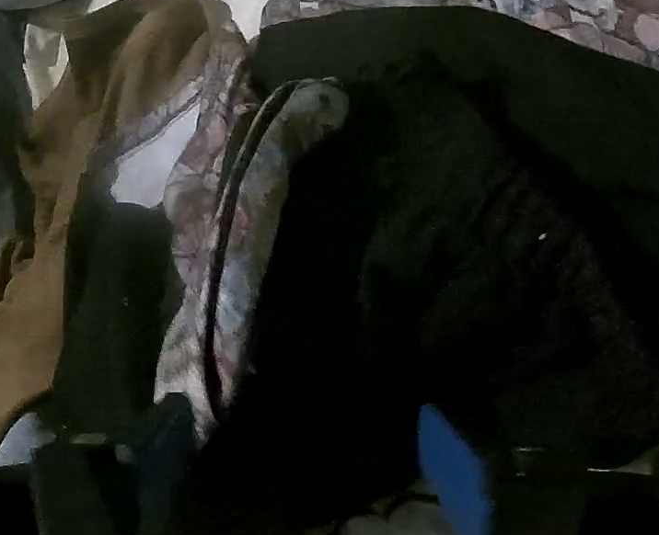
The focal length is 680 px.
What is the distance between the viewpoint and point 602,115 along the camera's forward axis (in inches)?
7.93

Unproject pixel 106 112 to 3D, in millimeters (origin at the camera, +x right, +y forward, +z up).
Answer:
(-176, 515, 122)

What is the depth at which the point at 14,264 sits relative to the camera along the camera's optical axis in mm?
621

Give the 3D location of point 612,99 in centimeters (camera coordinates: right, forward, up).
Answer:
(9.0, 20.1, 5.3)

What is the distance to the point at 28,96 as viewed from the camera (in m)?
0.641

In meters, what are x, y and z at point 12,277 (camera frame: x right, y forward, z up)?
(-0.306, 0.615, -0.011)

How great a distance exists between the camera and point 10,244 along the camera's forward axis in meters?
0.635

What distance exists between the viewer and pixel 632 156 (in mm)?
192

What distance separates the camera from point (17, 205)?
0.658 m

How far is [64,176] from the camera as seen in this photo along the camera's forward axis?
593mm

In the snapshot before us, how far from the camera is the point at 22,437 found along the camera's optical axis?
0.439 m

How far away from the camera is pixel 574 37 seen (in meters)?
0.215
